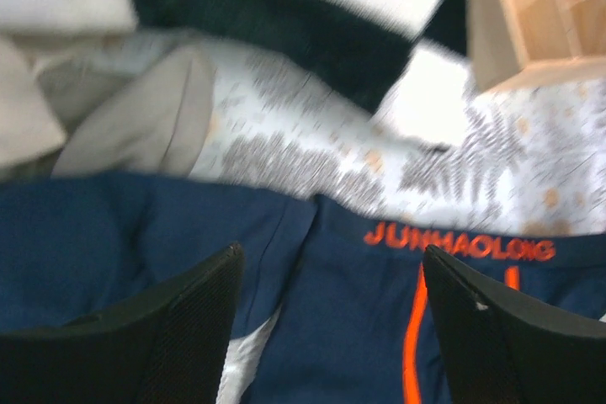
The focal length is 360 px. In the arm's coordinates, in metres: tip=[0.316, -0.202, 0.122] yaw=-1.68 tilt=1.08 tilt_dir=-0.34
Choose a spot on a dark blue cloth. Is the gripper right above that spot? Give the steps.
Dark blue cloth: at (89, 237)
Going straight down, the gripper lands at: (275, 255)
Offset right in the image ≈ -0.102 m
Offset up in the image ≈ 0.007 m
Image right, in the arm's axes = (cos(yaw), sin(yaw)) = (cos(-1.68), sin(-1.68)) = (-0.109, -0.994)
Image up, in the arm's axes = (-sin(yaw), cos(yaw)) = (0.994, -0.109)
Move = offset right × image right + offset up × image up = -0.102 × (-0.109, -0.994) + 0.007 × (0.994, -0.109) = (0.018, 0.101) m
New position = tip + move = (0.316, -0.202) + (0.018, 0.101) = (0.334, -0.101) m
Distance to move = √(0.018² + 0.101²) = 0.103 m
Lined up (within 0.02 m)? 0.103 ≥ 0.02, so no
